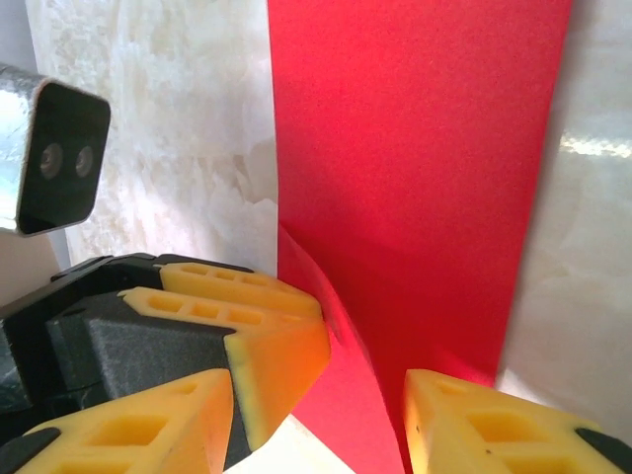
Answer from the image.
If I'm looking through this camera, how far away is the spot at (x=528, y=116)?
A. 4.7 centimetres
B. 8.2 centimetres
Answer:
B. 8.2 centimetres
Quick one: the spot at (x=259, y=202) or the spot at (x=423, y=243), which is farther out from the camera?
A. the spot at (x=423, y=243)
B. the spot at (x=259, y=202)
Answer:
B. the spot at (x=259, y=202)
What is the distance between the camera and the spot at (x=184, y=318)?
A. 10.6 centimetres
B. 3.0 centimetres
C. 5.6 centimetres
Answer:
A. 10.6 centimetres
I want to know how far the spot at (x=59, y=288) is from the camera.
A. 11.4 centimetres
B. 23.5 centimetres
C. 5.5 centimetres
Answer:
A. 11.4 centimetres
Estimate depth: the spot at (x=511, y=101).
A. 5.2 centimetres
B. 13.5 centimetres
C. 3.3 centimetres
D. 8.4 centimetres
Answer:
D. 8.4 centimetres
